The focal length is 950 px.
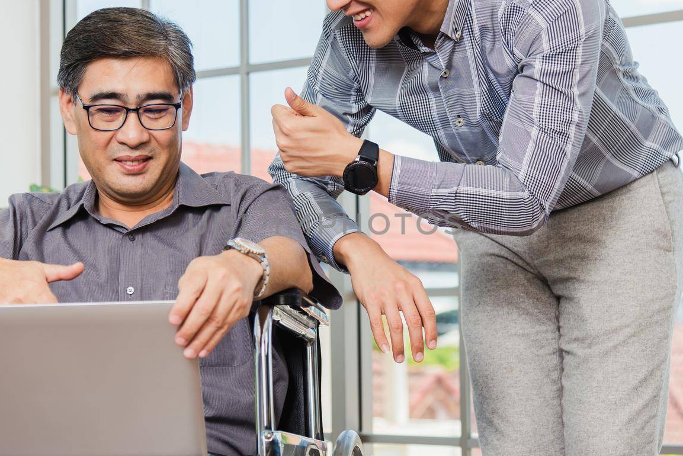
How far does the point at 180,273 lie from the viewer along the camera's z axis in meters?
1.69

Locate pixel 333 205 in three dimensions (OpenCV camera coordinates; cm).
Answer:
(-2, -4, 173)

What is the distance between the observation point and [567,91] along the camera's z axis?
1.46 meters

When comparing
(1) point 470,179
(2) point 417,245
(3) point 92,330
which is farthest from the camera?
(2) point 417,245

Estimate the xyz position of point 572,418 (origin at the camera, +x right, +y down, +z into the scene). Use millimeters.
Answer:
(404, 334, 1668)

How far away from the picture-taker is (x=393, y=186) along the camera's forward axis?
58.3 inches

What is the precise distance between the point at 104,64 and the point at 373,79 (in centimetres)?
50

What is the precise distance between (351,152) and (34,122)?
2938 mm

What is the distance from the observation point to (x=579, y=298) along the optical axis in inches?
66.2

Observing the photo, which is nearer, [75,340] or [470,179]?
[75,340]

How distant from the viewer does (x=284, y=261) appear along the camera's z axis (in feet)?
5.00

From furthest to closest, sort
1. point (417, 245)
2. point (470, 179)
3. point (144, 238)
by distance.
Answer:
point (417, 245) → point (144, 238) → point (470, 179)

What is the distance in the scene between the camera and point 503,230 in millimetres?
1475

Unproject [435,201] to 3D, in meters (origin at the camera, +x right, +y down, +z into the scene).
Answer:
(0.15, -0.04, 1.47)

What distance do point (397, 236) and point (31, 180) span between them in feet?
5.73

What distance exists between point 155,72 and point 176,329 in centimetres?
71

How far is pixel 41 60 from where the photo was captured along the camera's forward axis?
4.09m

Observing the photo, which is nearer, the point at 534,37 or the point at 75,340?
the point at 75,340

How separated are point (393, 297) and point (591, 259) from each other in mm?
384

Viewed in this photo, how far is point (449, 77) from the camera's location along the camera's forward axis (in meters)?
1.66

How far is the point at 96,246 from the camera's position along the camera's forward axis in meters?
1.73

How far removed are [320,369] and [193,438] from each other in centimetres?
45

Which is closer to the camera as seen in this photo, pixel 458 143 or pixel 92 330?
pixel 92 330
